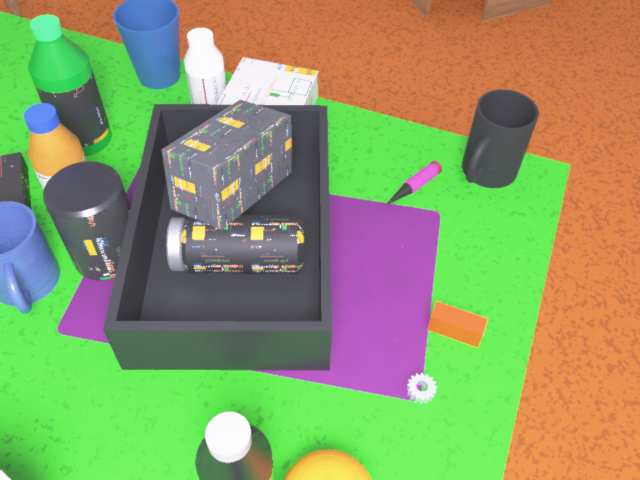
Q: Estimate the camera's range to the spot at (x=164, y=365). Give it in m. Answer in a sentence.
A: Looking through the camera, the spot at (x=164, y=365) is about 0.627 m away.
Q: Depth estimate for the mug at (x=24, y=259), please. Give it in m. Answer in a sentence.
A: The mug at (x=24, y=259) is at a depth of 0.634 m.
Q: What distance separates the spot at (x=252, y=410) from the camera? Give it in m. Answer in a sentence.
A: Judging by eye, the spot at (x=252, y=410) is 0.611 m from the camera.
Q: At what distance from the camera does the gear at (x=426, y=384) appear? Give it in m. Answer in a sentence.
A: In camera coordinates, the gear at (x=426, y=384) has a depth of 0.623 m.
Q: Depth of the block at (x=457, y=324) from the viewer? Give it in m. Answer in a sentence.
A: Along the camera's viewing axis, the block at (x=457, y=324) is 0.643 m out.
